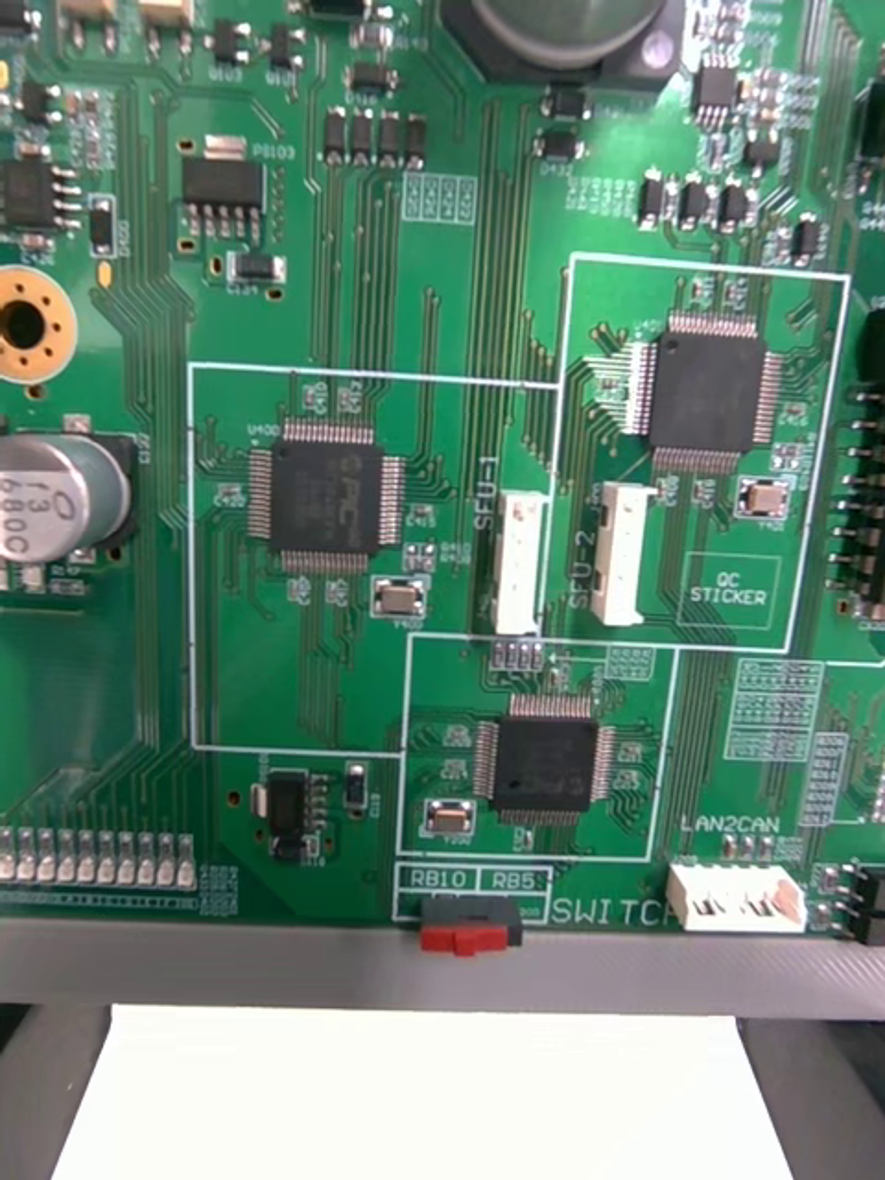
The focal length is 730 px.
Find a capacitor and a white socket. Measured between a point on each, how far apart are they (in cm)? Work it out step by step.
Capacitor: pixel (63, 489), depth: about 5.5 cm
White socket: pixel (736, 898), depth: about 7.4 cm
Gap in the image plane: about 7.1 cm
Depth gap = 7.4 - 5.5 = 1.9 cm
Total distance = sqrt(gap in the image plane^2 + depth gap^2) = sqrt(7.1^2 + 1.9^2) = 7.3 cm
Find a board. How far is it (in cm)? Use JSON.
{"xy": [297, 371], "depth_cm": 6.3}
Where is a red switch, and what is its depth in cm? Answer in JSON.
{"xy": [471, 935], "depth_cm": 7.0}
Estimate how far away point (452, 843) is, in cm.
7.4
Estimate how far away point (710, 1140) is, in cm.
25.0
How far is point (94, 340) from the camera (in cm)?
6.2
